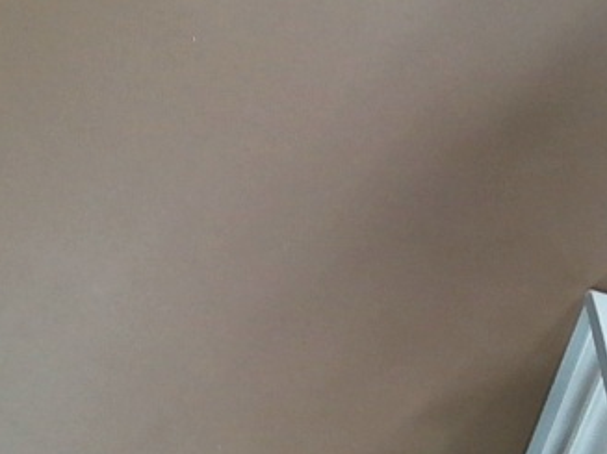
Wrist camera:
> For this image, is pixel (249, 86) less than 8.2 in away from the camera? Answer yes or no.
no
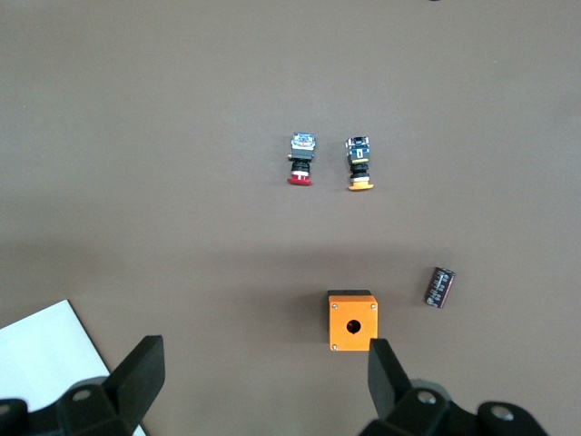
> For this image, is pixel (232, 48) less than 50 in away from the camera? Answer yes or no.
yes
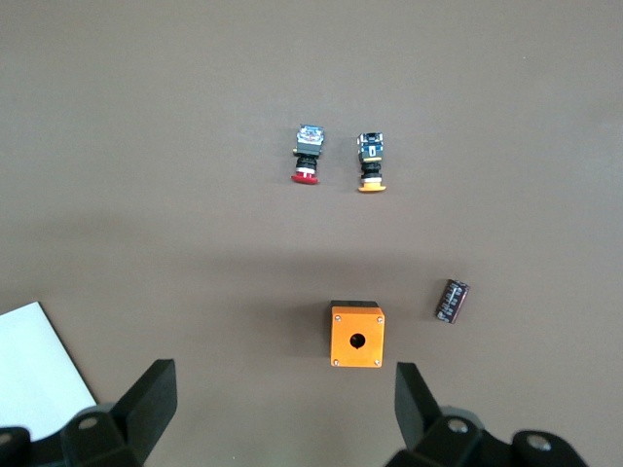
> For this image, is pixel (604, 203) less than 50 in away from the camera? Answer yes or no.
yes
